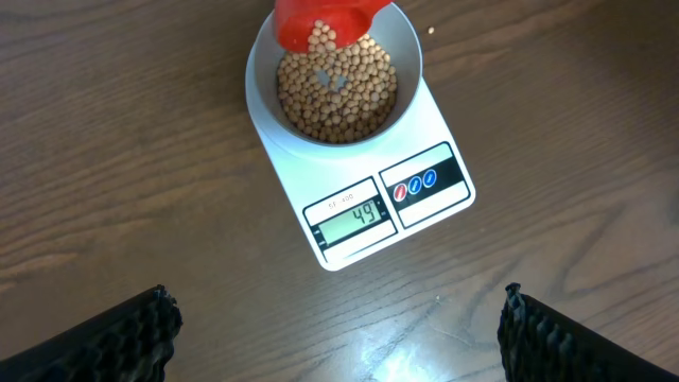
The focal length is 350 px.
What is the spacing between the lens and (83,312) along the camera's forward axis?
12.04 inches

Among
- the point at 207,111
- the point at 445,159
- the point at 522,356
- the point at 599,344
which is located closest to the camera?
the point at 599,344

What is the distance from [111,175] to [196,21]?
165mm

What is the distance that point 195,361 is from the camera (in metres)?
0.305

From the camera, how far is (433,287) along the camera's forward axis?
313 millimetres

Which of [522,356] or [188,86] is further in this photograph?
[188,86]

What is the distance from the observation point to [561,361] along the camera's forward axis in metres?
0.074

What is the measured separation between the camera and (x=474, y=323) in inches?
12.26

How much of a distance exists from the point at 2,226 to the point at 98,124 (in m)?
0.124

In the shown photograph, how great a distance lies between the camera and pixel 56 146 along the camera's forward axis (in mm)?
316

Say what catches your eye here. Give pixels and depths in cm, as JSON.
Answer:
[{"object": "beans", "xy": [338, 90], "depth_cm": 27.3}, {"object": "pale bowl", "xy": [410, 64], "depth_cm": 25.4}, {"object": "white scale", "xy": [390, 208], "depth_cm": 29.9}]

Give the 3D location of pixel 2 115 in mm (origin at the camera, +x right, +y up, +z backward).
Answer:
(-316, 71, -317)

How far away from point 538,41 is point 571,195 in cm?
15.2

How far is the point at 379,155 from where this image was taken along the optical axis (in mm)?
297

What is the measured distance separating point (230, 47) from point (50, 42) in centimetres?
17.1

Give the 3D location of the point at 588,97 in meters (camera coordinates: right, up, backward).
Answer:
(0.236, 0.091, -0.328)

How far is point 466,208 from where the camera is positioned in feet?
1.044
